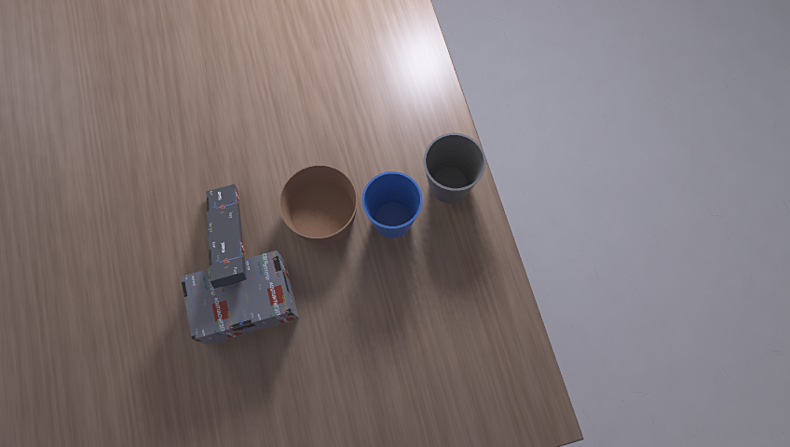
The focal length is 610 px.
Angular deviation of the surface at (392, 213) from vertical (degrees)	90
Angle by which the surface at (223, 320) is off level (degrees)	0
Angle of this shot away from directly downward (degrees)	17
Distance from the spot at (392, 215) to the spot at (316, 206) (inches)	4.2
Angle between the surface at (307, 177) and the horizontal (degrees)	83
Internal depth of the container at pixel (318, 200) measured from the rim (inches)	1.8
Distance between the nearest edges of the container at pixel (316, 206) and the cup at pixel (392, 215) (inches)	0.5
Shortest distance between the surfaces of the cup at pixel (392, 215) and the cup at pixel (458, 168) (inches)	0.7
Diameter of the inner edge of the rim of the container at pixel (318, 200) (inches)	3.9
